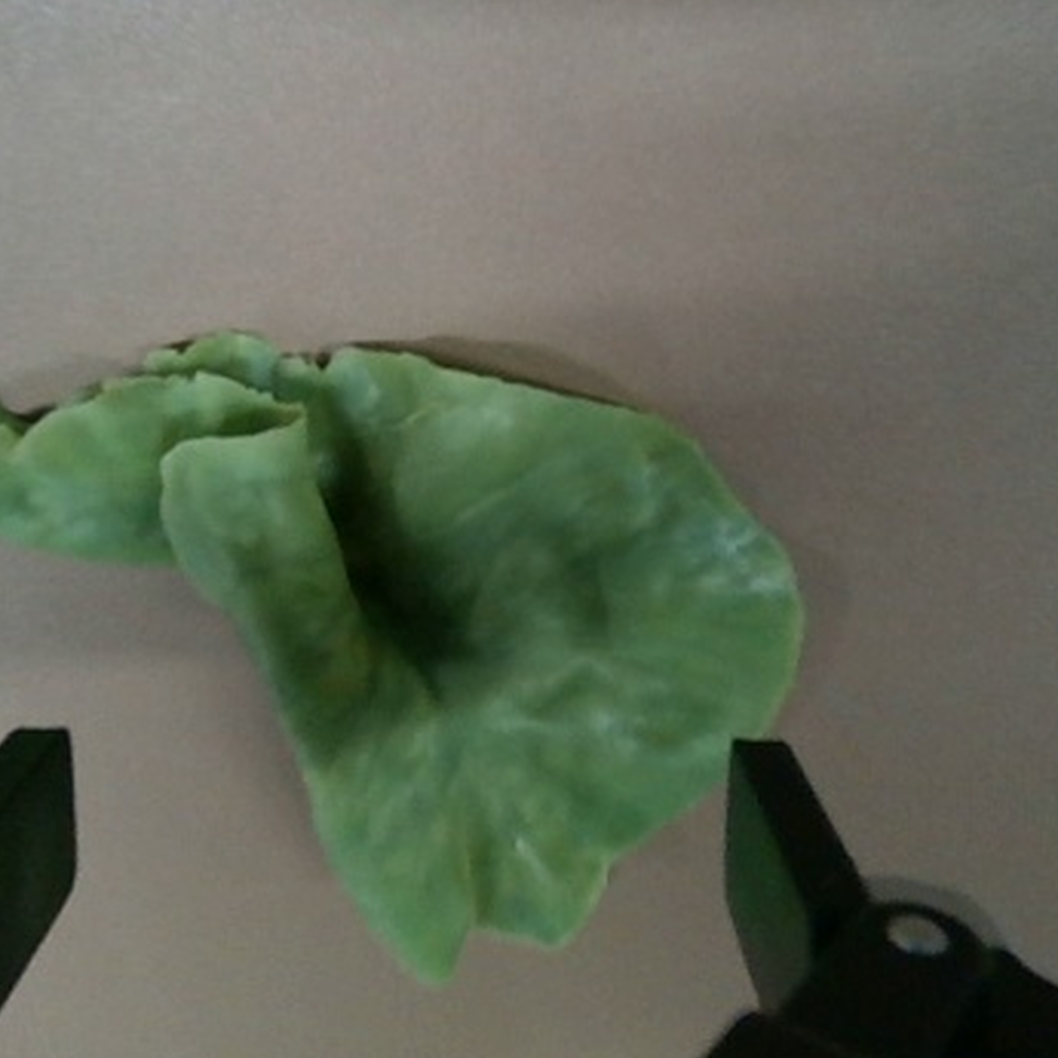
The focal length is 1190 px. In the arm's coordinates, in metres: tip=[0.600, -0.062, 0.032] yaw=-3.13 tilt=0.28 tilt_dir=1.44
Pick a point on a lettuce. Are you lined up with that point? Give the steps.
Lettuce: at (440, 621)
Spot straight below the gripper: (413, 713)
Offset right in the image ≈ 0.003 m
Offset up in the image ≈ 0.011 m
Image right, in the arm's axes = (cos(yaw), sin(yaw)) = (cos(-3.13), sin(-3.13)) = (-1.000, -0.012)
Image up, in the arm's axes = (-sin(yaw), cos(yaw)) = (0.012, -1.000)
Move = offset right × image right + offset up × image up = 0.003 × (-1.000, -0.012) + 0.011 × (0.012, -1.000) = (-0.003, -0.011) m
New position = tip + move = (0.600, -0.062) + (-0.003, -0.011) = (0.597, -0.073) m
Length of the move = √((-0.003)² + (-0.011)²) = 0.011 m
Lined up (within 0.02 m)? 0.011 < 0.02, so yes
